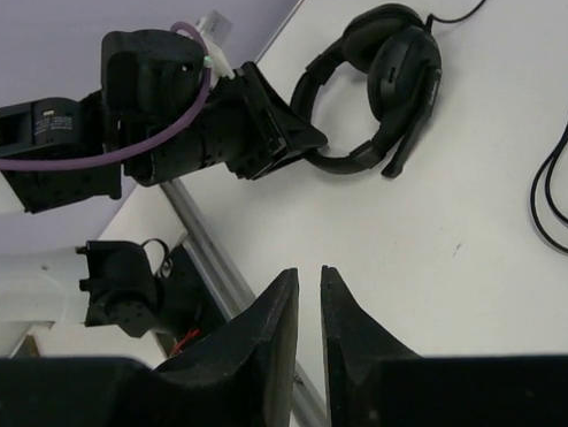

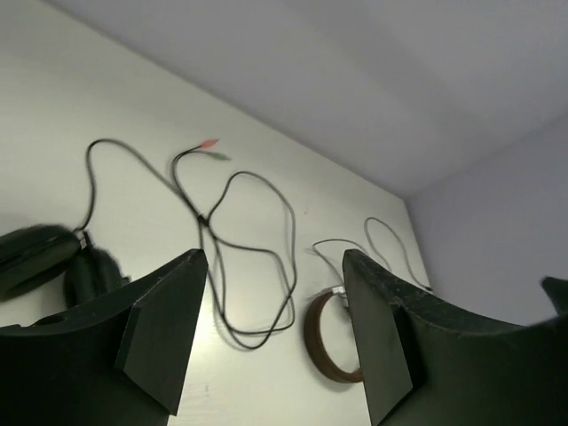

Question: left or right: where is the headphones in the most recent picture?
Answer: left

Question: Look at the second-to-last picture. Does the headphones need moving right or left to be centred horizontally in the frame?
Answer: left

